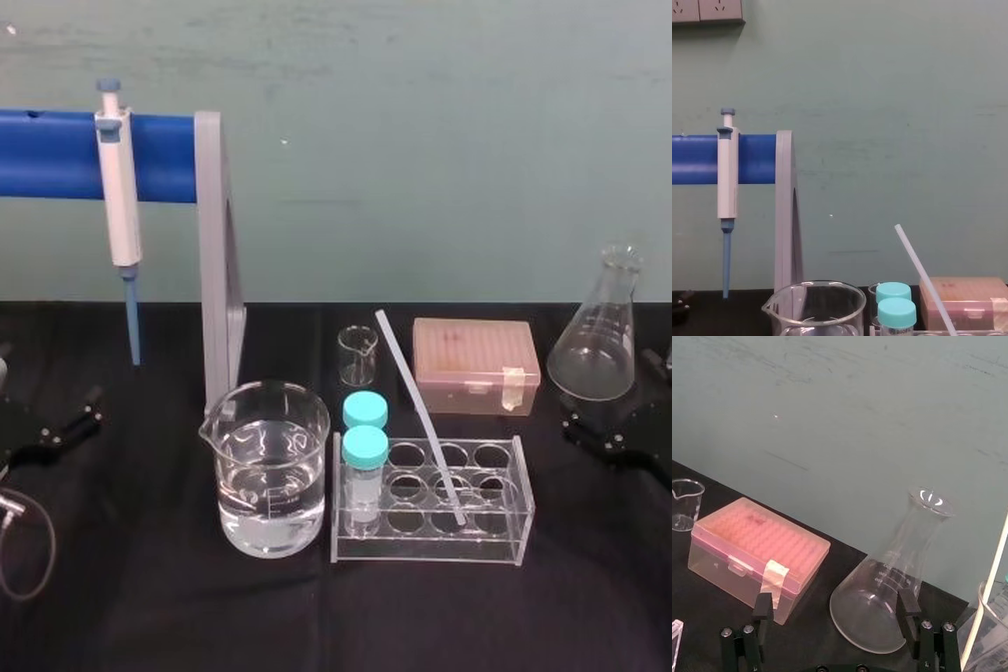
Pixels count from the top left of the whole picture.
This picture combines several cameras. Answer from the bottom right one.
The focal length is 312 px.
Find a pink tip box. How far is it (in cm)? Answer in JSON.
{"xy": [759, 553], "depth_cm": 28.0}
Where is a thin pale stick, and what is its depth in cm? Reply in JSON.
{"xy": [996, 558], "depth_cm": 28.1}
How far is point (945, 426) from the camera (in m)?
0.587
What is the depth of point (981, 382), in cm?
54.6
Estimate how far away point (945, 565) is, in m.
0.673
